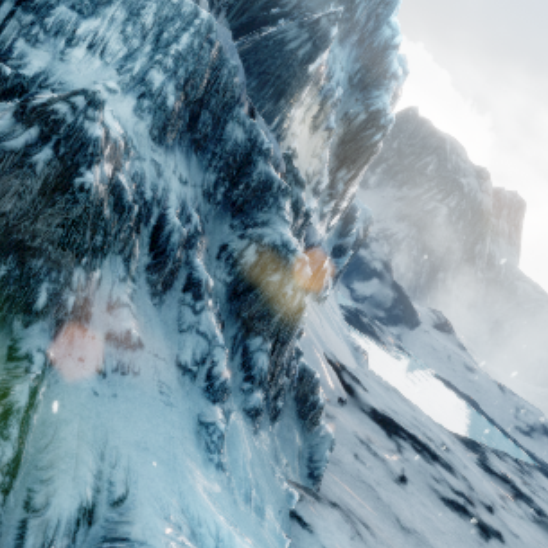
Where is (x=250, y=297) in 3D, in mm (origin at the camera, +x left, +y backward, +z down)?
(414, -8901, 394)

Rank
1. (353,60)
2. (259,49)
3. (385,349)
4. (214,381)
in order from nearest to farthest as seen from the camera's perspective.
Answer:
(214,381) < (259,49) < (353,60) < (385,349)

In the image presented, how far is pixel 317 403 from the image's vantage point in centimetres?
1060

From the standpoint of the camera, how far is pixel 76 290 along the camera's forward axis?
5.88 metres

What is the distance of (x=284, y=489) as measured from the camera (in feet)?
28.4

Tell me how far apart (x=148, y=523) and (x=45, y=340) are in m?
2.02

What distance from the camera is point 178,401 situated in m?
6.84

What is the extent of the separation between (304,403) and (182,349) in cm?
386

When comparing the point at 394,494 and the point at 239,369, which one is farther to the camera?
the point at 394,494

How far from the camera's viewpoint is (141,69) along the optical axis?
812 centimetres

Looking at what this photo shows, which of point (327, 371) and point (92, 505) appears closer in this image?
point (92, 505)

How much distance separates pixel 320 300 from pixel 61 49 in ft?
53.5

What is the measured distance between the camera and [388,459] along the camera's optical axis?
14536mm

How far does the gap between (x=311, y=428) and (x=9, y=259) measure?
6.82 meters

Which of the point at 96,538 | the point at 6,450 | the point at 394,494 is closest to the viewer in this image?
the point at 6,450

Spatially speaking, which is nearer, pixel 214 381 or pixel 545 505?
pixel 214 381

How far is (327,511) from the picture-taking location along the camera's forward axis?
9341mm

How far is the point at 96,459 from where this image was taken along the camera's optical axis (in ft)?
17.2

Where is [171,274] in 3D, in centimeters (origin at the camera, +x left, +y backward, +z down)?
(141, -757, 2)

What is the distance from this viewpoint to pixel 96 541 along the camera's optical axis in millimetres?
4678

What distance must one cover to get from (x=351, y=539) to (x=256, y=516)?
2520 millimetres

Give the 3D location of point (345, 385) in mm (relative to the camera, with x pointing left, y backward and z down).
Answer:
(-2067, -17615, 3447)

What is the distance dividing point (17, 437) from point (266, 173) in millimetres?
6521
